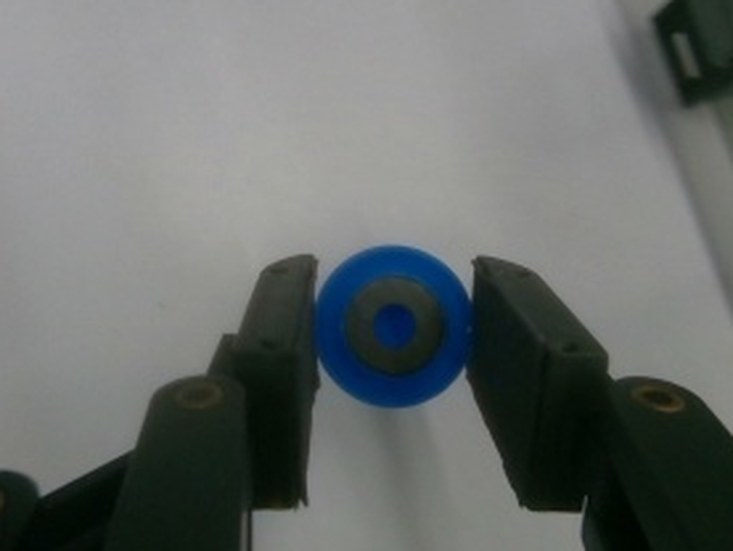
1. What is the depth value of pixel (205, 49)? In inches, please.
5.7 inches
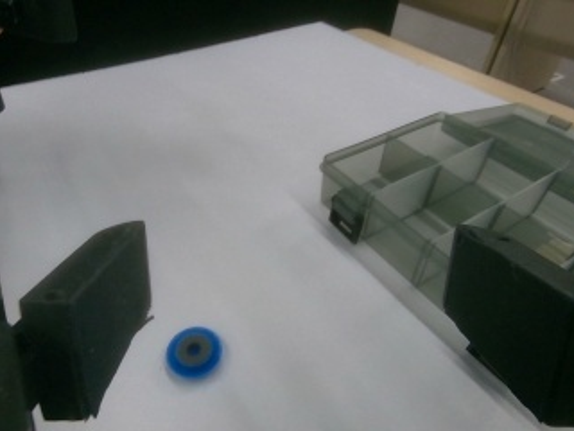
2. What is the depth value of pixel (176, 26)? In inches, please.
31.2 inches
